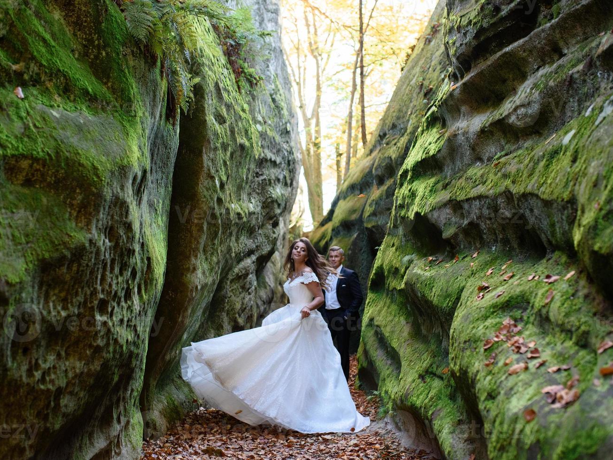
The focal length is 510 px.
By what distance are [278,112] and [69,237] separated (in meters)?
8.75

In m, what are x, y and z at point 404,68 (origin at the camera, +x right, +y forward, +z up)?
(2.79, 14.50, 4.60)

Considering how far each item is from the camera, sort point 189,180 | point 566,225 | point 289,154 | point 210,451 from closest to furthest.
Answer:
point 566,225
point 210,451
point 189,180
point 289,154

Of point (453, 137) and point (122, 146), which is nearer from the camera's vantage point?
point (122, 146)

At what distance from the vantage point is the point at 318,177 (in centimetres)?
2357

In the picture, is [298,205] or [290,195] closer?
[290,195]

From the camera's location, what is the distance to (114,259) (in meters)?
4.28

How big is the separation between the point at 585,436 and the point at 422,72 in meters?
10.7

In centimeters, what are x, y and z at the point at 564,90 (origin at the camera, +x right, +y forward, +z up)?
(230, 455, 124)

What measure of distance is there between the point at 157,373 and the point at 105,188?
3780 mm

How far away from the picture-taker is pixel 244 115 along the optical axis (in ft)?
29.4

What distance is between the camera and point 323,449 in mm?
6123

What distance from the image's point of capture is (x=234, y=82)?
8758mm

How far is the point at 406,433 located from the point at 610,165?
403 centimetres

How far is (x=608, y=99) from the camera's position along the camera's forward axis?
3.74 m

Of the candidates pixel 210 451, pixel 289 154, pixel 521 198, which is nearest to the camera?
pixel 521 198

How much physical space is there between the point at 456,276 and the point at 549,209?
1.59 m

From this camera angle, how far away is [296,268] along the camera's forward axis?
8327 mm

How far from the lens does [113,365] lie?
4548 mm

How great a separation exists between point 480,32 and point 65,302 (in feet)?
17.6

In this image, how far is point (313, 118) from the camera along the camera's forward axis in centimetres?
2516

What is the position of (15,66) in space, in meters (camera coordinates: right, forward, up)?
(-2.07, 3.60, 1.16)

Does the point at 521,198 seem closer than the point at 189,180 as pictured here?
Yes
